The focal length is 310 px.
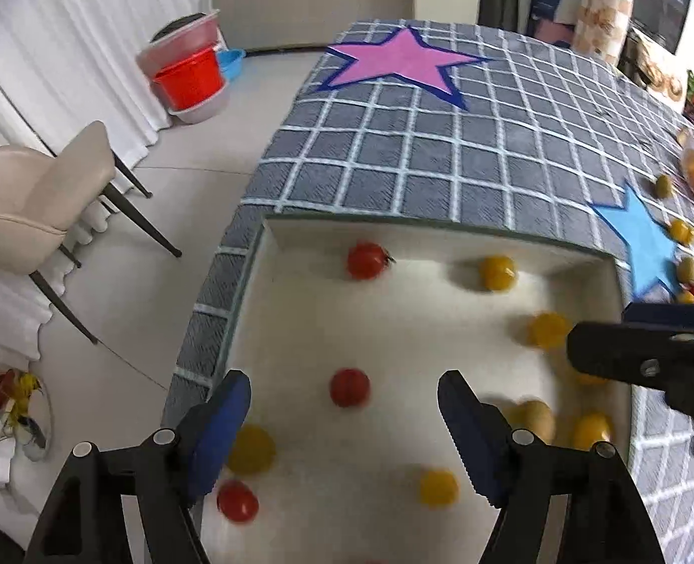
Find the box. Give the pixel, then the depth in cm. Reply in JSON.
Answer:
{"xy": [261, 271], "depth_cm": 16.9}

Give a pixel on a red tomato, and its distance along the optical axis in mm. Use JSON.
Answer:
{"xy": [349, 387], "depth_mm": 141}

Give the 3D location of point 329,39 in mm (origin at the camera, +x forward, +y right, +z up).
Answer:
(1362, -93, 1386)

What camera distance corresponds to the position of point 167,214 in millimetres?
1002

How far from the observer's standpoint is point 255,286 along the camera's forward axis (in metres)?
0.164

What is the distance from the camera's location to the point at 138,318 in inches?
32.64

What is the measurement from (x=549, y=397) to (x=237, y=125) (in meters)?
1.423

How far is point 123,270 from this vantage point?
3.019ft

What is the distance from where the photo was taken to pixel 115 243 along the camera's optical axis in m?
0.987

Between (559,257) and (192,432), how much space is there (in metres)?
0.196

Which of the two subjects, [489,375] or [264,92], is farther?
[264,92]

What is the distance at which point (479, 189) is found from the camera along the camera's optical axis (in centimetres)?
20.3

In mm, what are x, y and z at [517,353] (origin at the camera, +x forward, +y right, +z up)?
(150, 95, -39)

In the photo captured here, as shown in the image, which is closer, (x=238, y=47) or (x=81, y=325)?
(x=81, y=325)

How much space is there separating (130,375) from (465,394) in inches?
39.43

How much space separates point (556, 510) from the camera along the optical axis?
10.6cm

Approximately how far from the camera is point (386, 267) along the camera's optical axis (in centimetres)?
17.2

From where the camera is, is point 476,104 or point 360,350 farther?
point 476,104

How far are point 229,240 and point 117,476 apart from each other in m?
0.174
